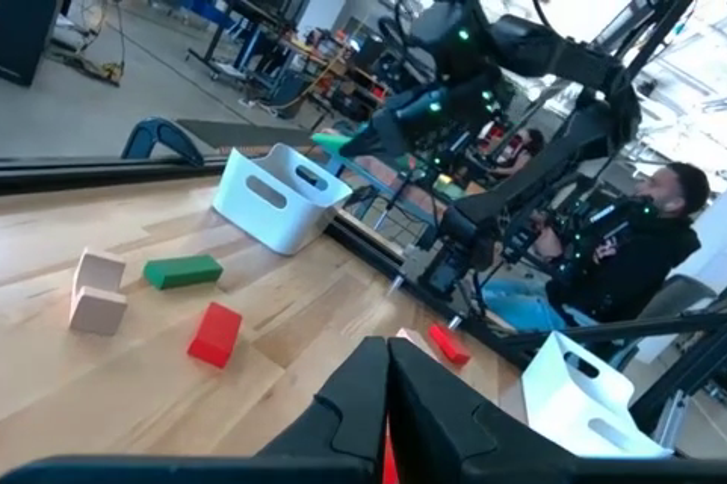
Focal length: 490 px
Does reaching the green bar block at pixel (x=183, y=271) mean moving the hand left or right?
Going by the photo, left.
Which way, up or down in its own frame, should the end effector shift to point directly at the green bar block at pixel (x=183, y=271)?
Go down.
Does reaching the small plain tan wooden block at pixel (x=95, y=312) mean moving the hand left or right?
Going by the photo, left.
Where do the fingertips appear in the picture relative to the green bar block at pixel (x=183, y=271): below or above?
In the picture, the fingertips are below the green bar block at pixel (x=183, y=271).
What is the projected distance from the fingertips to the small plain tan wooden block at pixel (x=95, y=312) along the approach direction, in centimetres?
Close to 20.6 cm.
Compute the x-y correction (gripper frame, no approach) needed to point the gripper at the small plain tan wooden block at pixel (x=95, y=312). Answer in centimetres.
Move 18.3 cm left and 8.0 cm down.
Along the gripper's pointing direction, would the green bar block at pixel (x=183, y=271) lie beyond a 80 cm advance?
Nope.
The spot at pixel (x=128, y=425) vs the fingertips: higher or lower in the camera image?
In the camera image, the spot at pixel (x=128, y=425) appears lower than the fingertips.
